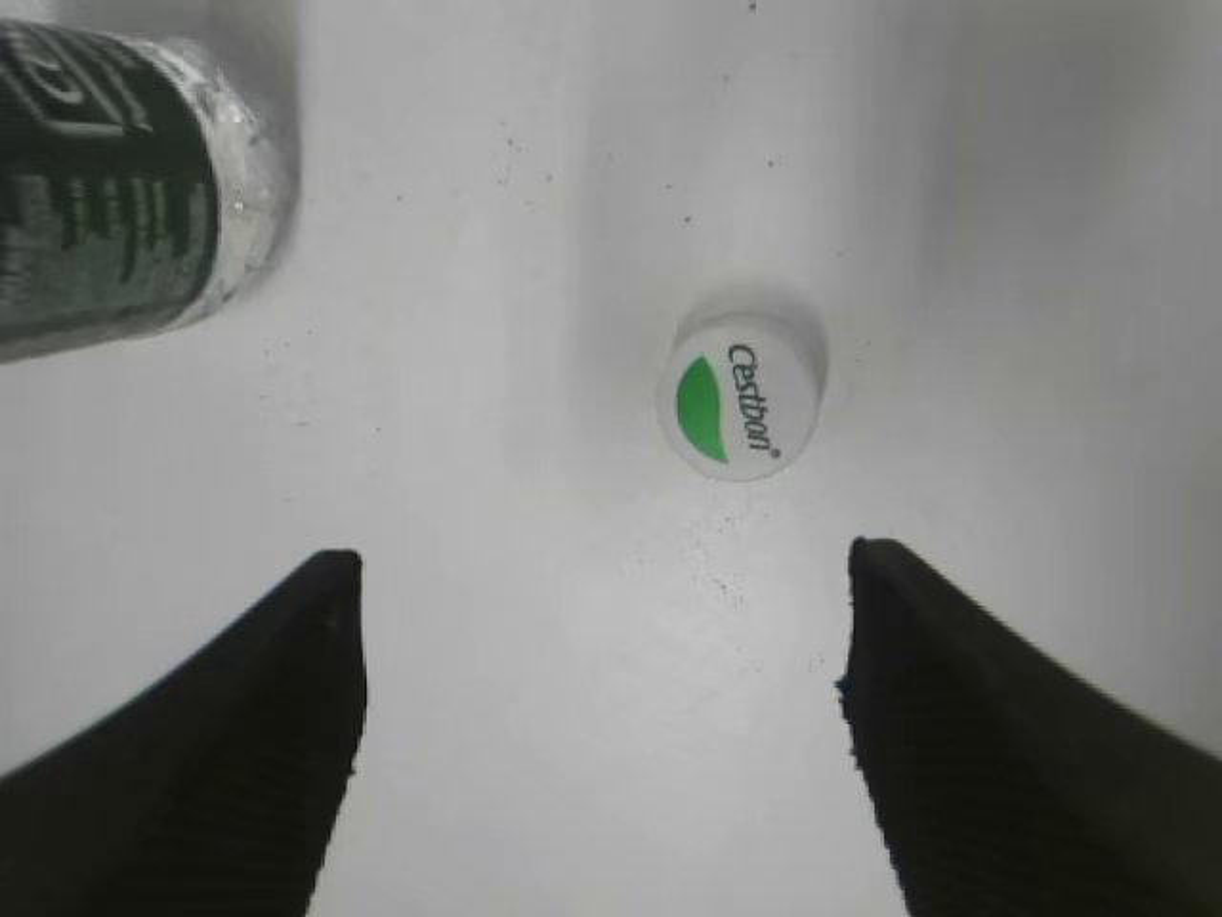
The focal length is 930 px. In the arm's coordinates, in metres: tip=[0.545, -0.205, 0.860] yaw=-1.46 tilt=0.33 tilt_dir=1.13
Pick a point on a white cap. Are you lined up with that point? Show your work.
White cap: at (739, 392)
Spot straight below the gripper: (691, 476)
Error right in the image ≈ 0.009 m
Error up in the image ≈ 0.017 m
Image right, in the arm's axes = (cos(yaw), sin(yaw)) = (cos(-1.46), sin(-1.46)) = (0.111, -0.994)
Image up, in the arm's axes = (-sin(yaw), cos(yaw)) = (0.994, 0.111)
Move = error right × image right + error up × image up = 0.009 × (0.111, -0.994) + 0.017 × (0.994, 0.111) = (0.018, -0.007) m
Goal = tip + move = (0.545, -0.205) + (0.018, -0.007) = (0.563, -0.212) m
Length of the move = √(0.018² + (-0.007)²) = 0.019 m
Lined up (within 0.02 m)? 0.019 < 0.02, so yes
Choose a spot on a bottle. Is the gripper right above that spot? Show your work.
Bottle: at (146, 186)
Spot straight below the gripper: (691, 476)
Error right in the image ≈ -0.087 m
Error up in the image ≈ 0.054 m
Image right, in the arm's axes = (cos(yaw), sin(yaw)) = (cos(-1.46), sin(-1.46)) = (0.111, -0.994)
Image up, in the arm's axes = (-sin(yaw), cos(yaw)) = (0.994, 0.111)
Move = error right × image right + error up × image up = -0.087 × (0.111, -0.994) + 0.054 × (0.994, 0.111) = (0.044, 0.092) m
Goal = tip + move = (0.545, -0.205) + (0.044, 0.092) = (0.589, -0.113) m
Length of the move = √(0.044² + 0.092²) = 0.102 m
Lined up (within 0.02 m)? 0.102 ≥ 0.02, so no
